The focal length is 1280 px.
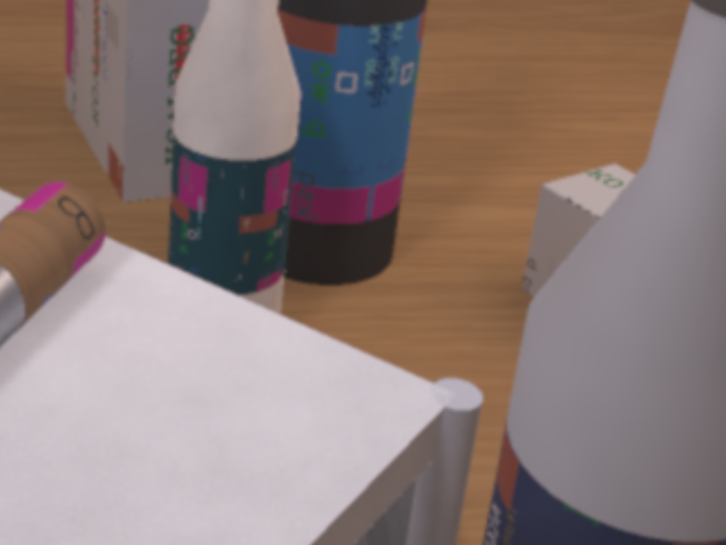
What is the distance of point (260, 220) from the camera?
61.2 cm

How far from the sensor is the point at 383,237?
0.726 m

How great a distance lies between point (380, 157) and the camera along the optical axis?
691 mm

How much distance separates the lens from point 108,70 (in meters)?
0.767

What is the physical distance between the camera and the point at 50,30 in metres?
1.005

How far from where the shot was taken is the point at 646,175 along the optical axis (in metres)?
0.340

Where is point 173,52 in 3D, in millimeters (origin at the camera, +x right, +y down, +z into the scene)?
(-111, -129, 737)

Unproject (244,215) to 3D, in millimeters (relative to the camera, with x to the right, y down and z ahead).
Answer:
(-56, -27, 607)

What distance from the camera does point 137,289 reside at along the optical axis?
298 mm

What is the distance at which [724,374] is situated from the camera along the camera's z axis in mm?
335

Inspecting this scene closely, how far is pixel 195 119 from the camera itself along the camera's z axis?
0.585 meters
